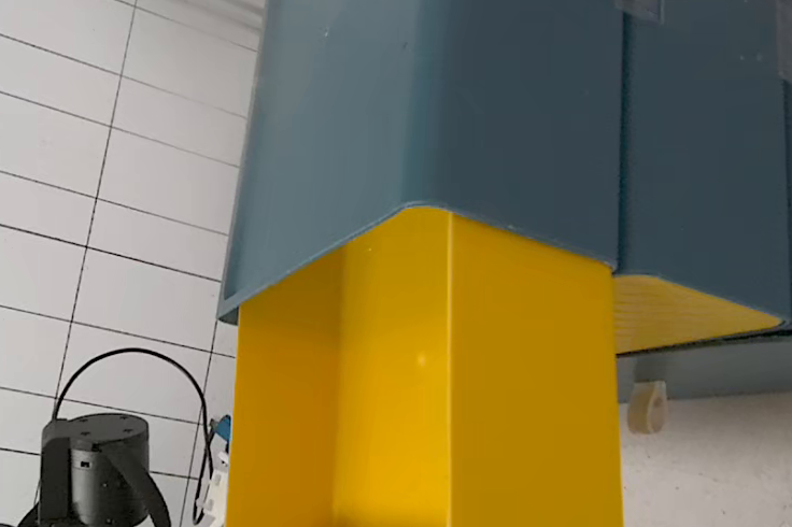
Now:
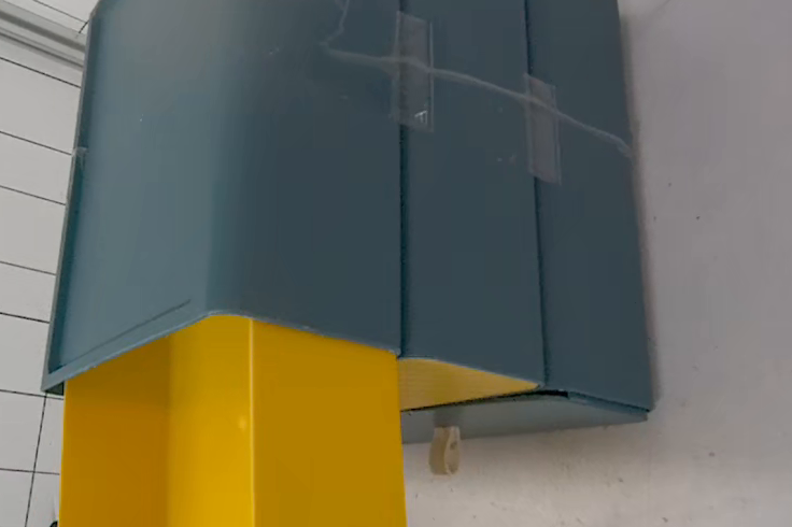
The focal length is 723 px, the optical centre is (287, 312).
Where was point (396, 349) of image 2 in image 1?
[612, 262]
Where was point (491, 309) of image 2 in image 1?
[727, 228]
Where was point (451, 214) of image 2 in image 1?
[682, 117]
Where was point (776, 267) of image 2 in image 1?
out of view
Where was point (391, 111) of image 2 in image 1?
out of view
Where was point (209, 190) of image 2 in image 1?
[408, 80]
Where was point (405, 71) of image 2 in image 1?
out of view
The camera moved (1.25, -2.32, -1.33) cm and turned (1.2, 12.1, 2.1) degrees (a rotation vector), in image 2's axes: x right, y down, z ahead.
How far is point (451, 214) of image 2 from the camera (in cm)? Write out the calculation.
Same point in image 1: (682, 117)
Lens distortion: small, but non-square pixels can throw off triangulation
Depth ≈ 26.8 cm
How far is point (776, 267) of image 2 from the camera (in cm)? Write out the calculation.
Same point in image 1: out of view, so can't triangulate
Depth ≈ 29.6 cm
